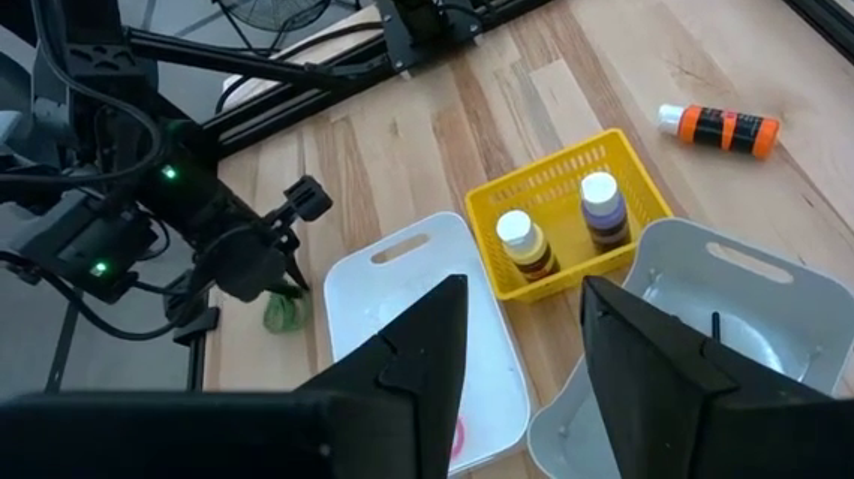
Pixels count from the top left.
Sideways adjustment for the orange bottle, in centimetres? Tell me briefly. -> From here, 20.6 cm to the right.
Sideways adjustment for the white tray at (x=370, y=291), in centimetres? Tell me briefly. -> From here, 11.7 cm to the left.
Sideways adjustment for the yellow basket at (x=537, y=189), in centimetres? Tell me briefly. -> From here, 4.3 cm to the right.
Compute the distance along the gripper's forward axis from the finger tips to the orange bottle. Use centimetres. Tell me briefly. -> Close to 33.1 cm.
